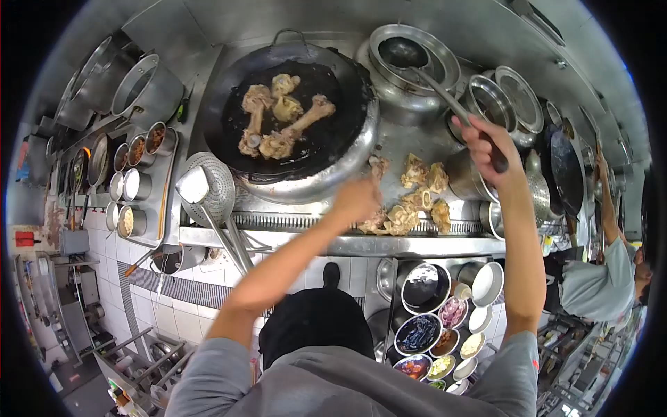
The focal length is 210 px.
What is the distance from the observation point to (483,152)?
24.7 centimetres

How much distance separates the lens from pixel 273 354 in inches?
20.37

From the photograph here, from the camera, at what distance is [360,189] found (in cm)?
40.5

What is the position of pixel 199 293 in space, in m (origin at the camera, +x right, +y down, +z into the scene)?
(-1.219, 0.693, 1.587)

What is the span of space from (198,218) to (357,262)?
106.1 centimetres

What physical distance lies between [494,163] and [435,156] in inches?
19.25

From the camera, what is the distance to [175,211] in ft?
1.951

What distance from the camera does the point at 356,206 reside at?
15.69 inches

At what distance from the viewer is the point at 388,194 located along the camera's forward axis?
68.7cm

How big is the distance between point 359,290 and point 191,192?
1163 millimetres

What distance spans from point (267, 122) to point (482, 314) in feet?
3.109

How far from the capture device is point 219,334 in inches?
9.52

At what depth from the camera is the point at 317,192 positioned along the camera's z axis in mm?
624

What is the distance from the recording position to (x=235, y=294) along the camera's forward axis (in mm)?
304

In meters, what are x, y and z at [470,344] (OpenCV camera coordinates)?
(0.525, 0.481, 0.576)

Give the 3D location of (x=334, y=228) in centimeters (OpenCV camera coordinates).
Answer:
(0.3, 2.0, 38.8)

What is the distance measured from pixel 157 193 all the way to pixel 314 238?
653 mm
